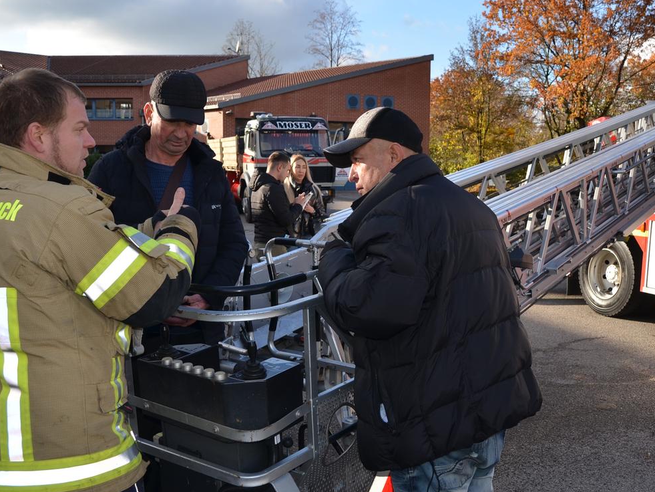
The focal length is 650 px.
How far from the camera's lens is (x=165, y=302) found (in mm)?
1750

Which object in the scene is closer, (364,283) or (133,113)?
(364,283)

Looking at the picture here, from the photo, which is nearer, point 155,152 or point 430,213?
point 430,213

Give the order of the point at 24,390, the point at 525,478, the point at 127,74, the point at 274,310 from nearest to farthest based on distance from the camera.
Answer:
1. the point at 24,390
2. the point at 274,310
3. the point at 525,478
4. the point at 127,74

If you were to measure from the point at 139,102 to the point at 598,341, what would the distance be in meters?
34.2

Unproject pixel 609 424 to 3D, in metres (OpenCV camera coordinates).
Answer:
(2.04, 1.29, 4.56)

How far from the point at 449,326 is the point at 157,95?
1681 millimetres

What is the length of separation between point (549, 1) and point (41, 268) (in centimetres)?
2063

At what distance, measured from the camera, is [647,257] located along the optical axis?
7164mm

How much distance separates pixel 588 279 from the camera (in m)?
7.88

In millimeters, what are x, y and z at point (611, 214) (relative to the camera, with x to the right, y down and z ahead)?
(2535, -277, 5637)

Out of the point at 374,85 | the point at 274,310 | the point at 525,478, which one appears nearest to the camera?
the point at 274,310

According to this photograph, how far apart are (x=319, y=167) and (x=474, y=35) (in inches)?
386

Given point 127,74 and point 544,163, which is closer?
point 544,163

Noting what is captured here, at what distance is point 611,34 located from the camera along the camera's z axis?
18.9 metres

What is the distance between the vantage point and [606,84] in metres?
19.4

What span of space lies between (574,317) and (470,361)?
6334 mm

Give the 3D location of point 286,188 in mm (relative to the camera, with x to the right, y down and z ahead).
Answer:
(-427, -615, 6988)

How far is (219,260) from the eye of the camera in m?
3.06

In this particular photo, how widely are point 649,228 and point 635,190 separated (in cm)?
124

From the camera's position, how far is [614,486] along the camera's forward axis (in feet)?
12.0

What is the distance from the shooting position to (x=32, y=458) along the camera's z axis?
65.6 inches

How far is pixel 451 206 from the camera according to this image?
1.97 meters
